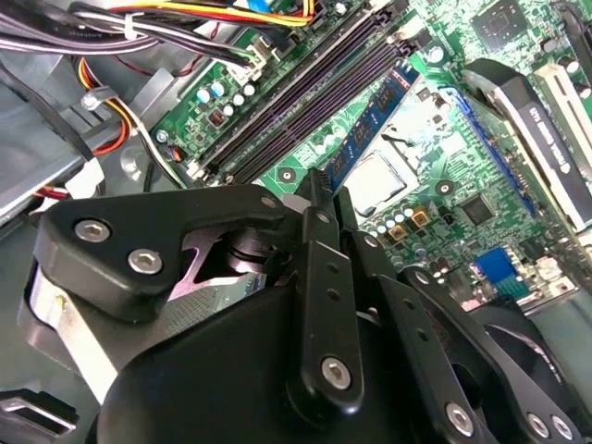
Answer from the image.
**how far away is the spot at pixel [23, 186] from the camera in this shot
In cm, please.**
14.7

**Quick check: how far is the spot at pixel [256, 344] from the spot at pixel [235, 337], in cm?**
0.4

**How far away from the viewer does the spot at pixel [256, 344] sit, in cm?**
7.2

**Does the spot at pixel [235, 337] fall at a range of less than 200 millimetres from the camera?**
Yes

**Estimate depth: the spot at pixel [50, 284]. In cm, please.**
7.3

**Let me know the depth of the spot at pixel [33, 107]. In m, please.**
0.178

